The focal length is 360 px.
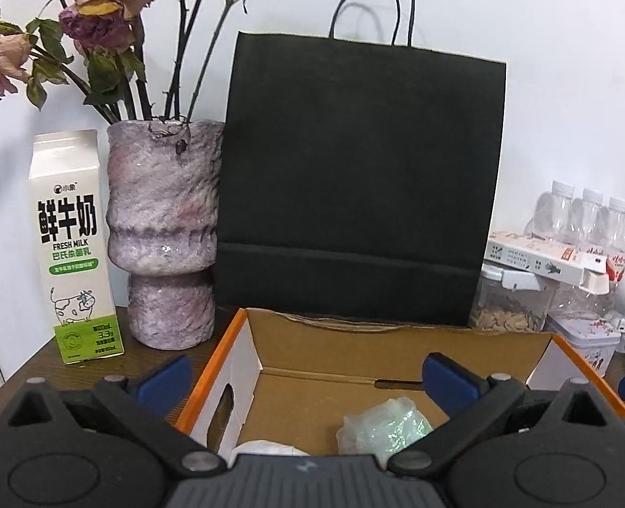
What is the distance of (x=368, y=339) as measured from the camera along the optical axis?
12.86 inches

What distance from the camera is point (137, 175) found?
292 millimetres

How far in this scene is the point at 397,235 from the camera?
0.321 m

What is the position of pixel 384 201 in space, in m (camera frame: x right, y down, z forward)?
(0.063, -0.047, 0.314)

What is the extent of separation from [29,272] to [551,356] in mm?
741

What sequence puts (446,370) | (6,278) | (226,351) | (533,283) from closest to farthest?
(446,370), (226,351), (533,283), (6,278)

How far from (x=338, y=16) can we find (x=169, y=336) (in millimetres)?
413

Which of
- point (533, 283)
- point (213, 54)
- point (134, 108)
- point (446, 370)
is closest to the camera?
point (446, 370)

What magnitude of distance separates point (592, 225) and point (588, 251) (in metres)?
0.061

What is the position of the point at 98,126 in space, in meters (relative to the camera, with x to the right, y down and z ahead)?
(-0.285, -0.173, 0.401)

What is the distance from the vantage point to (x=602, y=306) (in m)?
0.405

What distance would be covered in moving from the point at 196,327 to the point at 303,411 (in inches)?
5.95

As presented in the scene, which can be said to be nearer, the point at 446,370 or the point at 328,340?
the point at 446,370

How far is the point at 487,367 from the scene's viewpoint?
1.077 ft

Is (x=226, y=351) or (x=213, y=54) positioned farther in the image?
(x=213, y=54)

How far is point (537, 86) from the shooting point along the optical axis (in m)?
0.373

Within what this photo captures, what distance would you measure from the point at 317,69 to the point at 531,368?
371mm

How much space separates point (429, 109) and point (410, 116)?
18mm

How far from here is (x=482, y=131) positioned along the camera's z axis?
28.4cm

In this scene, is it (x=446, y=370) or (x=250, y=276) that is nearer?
(x=446, y=370)

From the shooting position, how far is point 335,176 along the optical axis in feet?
1.020

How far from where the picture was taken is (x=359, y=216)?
0.319 meters

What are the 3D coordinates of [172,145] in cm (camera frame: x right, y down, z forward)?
(-12.4, -9.7, 29.4)
